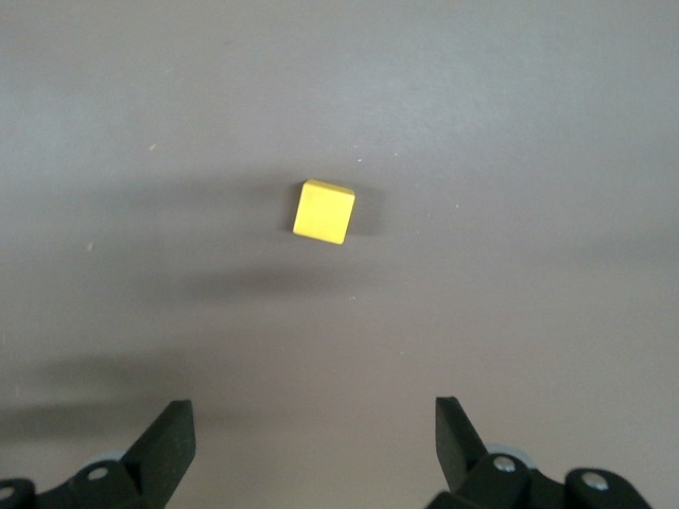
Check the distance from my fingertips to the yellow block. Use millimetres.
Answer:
257
